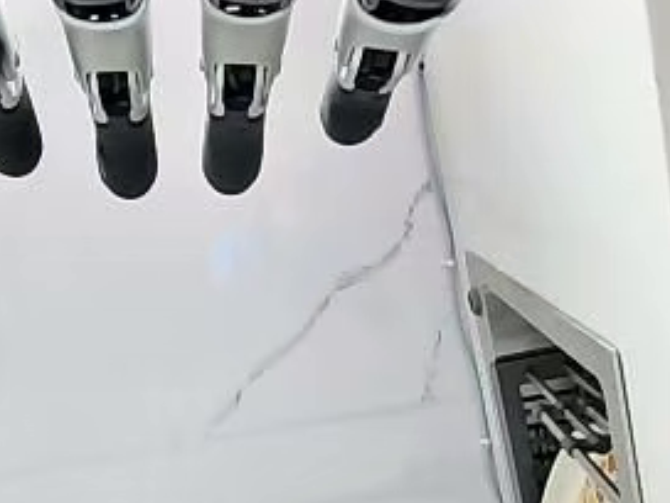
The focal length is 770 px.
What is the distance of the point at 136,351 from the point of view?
0.86 metres

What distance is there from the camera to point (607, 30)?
34.3 centimetres

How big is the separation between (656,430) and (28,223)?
2.212 feet

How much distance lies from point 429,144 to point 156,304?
33.5 centimetres

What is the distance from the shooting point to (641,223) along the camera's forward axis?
33.5 centimetres

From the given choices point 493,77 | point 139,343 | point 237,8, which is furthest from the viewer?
point 139,343

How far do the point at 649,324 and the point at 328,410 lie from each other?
0.56 metres

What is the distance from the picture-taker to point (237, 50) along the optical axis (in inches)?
5.85

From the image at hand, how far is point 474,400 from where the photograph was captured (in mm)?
869

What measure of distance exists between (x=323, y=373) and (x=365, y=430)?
0.258 feet

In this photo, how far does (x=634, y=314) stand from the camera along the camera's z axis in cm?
36.3

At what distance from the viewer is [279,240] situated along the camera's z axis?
84.3cm

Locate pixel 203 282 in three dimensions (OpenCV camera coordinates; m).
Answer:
(-0.145, 0.036, 0.849)

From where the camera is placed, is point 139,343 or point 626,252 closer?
point 626,252

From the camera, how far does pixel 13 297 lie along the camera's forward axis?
84.2cm

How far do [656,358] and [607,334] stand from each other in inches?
2.55

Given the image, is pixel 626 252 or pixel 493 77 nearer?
pixel 626 252

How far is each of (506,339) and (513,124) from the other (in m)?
0.23

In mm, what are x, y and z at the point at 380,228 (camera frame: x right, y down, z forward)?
(44, -22, 842)

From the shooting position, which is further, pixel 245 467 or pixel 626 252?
pixel 245 467

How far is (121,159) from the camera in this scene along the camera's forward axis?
0.582 ft

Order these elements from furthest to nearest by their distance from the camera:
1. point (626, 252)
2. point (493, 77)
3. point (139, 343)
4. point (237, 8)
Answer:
point (139, 343) > point (493, 77) > point (626, 252) > point (237, 8)

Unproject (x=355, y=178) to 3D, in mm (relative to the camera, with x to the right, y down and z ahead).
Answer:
(19, -73, 833)
